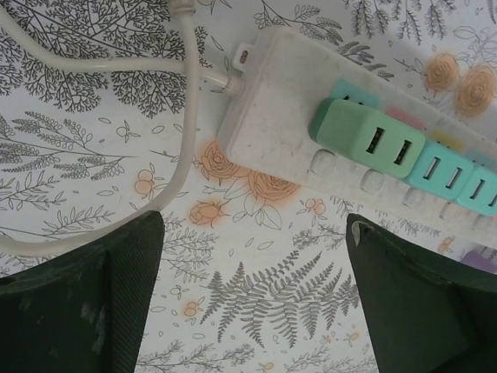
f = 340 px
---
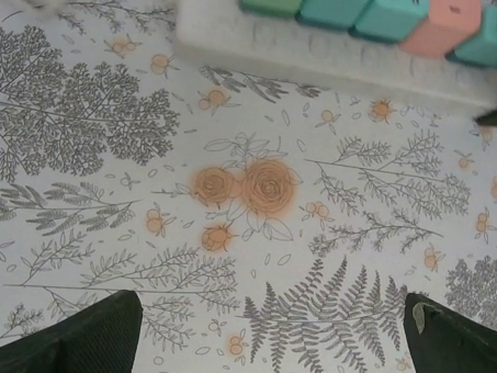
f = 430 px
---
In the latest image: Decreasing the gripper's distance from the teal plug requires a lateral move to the right.
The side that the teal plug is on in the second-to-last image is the right.
